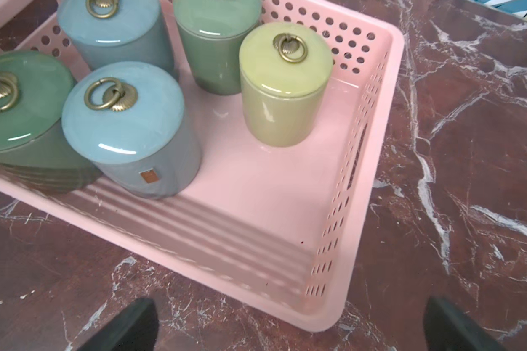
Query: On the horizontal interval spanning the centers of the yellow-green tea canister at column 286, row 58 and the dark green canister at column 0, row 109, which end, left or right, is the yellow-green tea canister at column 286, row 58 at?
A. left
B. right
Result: B.
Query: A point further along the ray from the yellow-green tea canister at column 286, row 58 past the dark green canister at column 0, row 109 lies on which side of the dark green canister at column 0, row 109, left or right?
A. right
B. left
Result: B.
